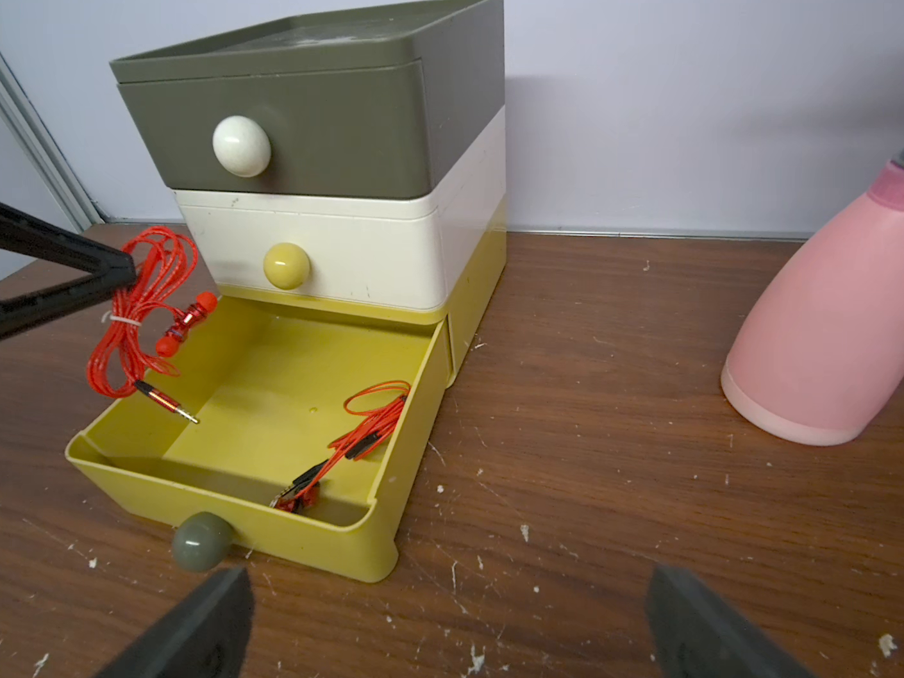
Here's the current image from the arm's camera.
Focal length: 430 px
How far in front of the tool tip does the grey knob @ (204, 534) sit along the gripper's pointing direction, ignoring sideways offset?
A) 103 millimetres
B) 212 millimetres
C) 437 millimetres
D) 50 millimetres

A

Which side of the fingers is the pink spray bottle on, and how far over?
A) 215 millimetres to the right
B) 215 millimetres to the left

A

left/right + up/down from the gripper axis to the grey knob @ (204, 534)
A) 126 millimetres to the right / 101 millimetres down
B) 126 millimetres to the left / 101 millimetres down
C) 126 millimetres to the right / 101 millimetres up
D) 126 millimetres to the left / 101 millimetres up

B

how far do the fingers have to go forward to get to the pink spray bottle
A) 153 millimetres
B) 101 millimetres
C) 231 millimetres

A

